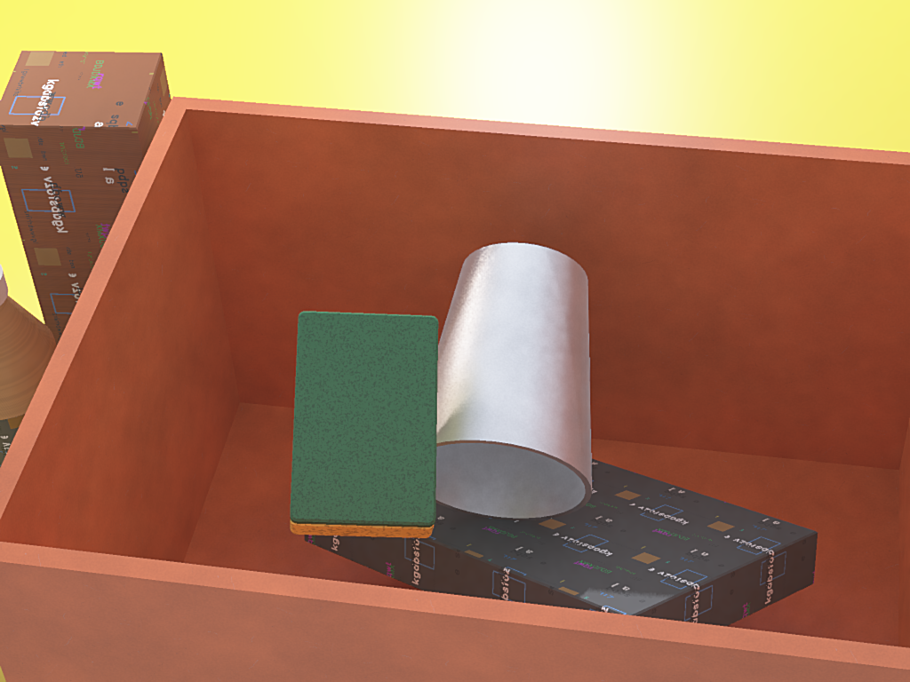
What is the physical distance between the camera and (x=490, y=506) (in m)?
0.88

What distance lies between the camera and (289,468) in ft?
3.37

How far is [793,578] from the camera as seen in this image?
86.3cm

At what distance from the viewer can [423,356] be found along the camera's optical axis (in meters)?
0.80

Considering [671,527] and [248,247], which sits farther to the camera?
[248,247]

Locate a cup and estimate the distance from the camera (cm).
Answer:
[515, 386], 81.6 cm

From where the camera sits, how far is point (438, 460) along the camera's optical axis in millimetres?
871

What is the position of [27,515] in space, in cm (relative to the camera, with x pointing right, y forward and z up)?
(-17.8, 75.5, -7.3)

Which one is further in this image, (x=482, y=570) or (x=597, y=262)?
(x=597, y=262)

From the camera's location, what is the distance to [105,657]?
2.449 ft

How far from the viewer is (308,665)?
0.72 metres

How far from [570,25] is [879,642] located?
0.57 metres

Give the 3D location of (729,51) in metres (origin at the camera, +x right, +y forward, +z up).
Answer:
(0.197, 1.295, 0.207)

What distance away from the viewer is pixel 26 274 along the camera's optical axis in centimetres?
115.8

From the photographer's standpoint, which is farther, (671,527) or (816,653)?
(671,527)

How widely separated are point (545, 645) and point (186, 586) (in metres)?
0.14

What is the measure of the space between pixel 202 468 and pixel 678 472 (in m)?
0.27

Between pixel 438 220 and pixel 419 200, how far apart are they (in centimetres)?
1.6
